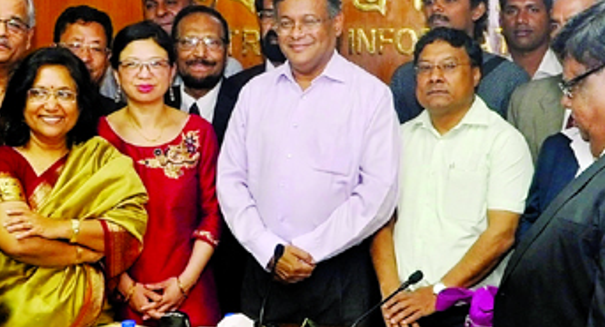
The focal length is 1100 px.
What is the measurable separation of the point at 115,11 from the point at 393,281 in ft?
8.02

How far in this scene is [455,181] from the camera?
366cm

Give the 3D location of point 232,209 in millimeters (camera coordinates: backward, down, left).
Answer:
(-3674, 152, 232)

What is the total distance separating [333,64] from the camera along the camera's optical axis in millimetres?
3878

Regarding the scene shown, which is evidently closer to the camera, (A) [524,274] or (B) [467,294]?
(A) [524,274]

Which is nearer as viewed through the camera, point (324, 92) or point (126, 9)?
point (324, 92)

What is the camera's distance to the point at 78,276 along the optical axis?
3197mm

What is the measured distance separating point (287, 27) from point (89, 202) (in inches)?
37.8

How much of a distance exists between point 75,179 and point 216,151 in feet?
2.00

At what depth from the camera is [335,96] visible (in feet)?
12.6

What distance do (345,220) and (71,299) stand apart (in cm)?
97

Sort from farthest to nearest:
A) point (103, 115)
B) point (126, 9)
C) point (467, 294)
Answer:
1. point (126, 9)
2. point (103, 115)
3. point (467, 294)

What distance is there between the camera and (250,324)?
106 inches

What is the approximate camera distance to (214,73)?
4.22m

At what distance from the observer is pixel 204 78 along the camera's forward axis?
165 inches

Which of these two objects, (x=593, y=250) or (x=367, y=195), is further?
(x=367, y=195)

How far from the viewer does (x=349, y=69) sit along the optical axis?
12.7ft

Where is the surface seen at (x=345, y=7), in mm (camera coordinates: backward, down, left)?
(-5317, -755, -210)

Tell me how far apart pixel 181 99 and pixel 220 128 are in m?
0.23

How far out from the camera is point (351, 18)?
17.4ft

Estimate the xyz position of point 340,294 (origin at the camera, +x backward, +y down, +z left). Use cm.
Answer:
(-370, 44, -13)

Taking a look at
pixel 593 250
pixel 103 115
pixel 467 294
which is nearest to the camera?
pixel 593 250

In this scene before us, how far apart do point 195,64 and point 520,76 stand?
1.29 meters
